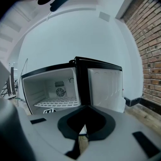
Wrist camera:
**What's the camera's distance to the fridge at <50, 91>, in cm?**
42.8

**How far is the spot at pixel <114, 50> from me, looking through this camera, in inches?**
18.4

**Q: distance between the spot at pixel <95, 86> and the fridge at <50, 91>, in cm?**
44.1

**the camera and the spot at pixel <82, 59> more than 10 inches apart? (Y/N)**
N.

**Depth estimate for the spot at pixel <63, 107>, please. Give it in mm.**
247

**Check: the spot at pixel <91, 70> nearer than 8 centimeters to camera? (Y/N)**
N.

